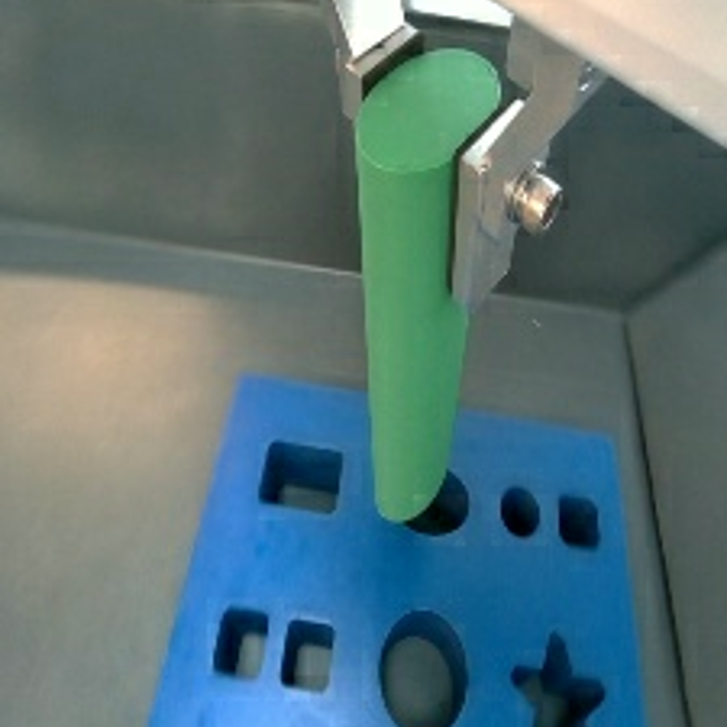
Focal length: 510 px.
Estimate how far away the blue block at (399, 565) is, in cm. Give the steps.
Actual size ≈ 22.8 cm
Opposite edges: (192, 565), (625, 565)
Size in the image = 625 - 192 = 433 px
Depth = focal length * actual size / size in the image = 510 * 22.8 / 433 = 26.9 cm
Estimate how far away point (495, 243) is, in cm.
12.5
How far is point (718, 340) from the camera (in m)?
0.343
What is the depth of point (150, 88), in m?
0.345
